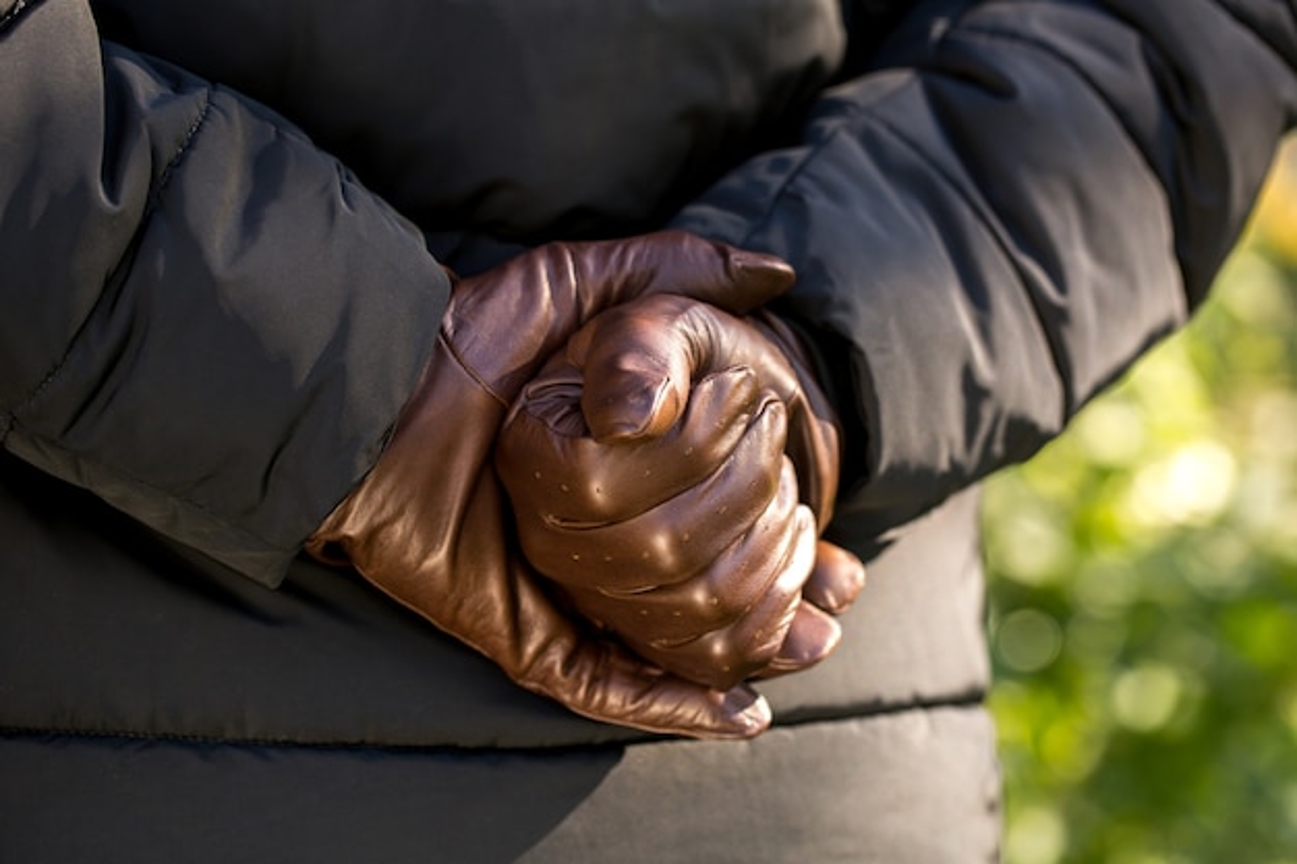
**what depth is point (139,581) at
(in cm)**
80.6

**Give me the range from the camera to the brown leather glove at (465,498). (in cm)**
79.8

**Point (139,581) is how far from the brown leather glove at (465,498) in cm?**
9.8

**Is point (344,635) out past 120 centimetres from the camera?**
No

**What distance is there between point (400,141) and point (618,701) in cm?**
18.0

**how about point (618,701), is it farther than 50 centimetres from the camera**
Yes

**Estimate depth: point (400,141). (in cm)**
84.0

